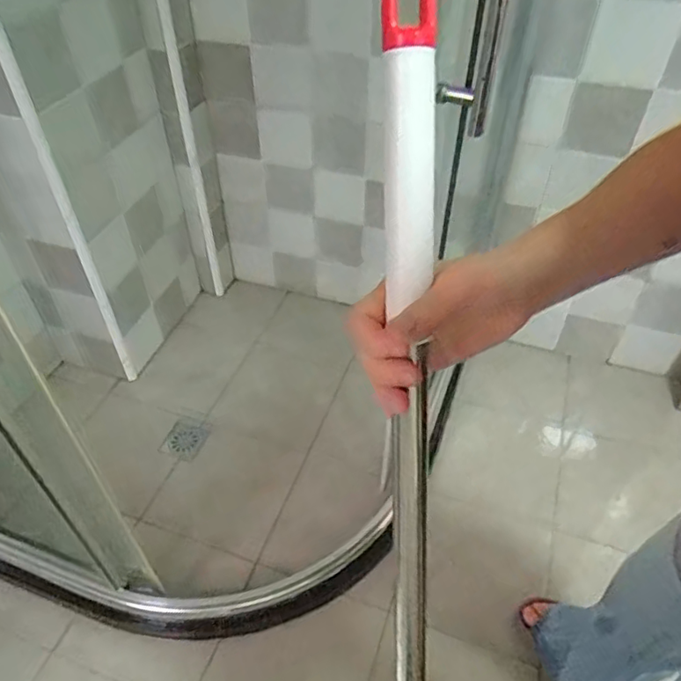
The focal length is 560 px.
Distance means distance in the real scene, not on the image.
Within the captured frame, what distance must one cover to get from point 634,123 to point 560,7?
0.303 metres

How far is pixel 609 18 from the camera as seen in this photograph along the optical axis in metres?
1.171

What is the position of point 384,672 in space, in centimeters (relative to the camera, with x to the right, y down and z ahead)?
(8.5, 66.4, 110.1)

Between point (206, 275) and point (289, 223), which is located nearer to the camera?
point (289, 223)

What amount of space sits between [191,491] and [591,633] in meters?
0.975

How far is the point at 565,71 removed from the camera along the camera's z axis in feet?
4.243

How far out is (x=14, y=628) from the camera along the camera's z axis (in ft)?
4.146

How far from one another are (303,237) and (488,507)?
94.9 centimetres

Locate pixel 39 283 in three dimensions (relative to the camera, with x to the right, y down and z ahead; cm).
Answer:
(-85.2, -15.9, 155.0)

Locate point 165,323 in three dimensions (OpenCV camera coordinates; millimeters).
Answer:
(-600, -58, 1888)

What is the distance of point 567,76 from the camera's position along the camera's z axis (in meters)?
1.301

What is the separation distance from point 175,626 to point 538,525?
887 millimetres

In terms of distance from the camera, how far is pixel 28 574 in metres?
1.181

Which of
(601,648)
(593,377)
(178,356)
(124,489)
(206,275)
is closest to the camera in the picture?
(601,648)

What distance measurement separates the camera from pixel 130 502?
1372mm

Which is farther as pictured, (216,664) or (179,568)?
(179,568)

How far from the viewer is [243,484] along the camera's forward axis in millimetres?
1483

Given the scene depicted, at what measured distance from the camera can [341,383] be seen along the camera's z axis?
1744 millimetres

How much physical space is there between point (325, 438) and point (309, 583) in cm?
50.7

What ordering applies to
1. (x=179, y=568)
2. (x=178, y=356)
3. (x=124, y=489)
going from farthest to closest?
1. (x=178, y=356)
2. (x=124, y=489)
3. (x=179, y=568)

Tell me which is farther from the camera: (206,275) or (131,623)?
(206,275)

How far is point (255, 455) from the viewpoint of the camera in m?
1.566

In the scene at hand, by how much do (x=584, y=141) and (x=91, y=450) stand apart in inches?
57.57
